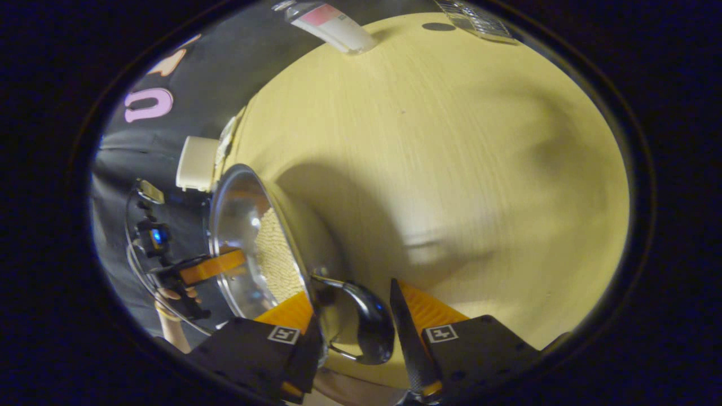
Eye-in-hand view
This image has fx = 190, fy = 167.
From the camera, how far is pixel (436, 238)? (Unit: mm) 128
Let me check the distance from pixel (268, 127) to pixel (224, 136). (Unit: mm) 349
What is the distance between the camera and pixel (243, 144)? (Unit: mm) 349
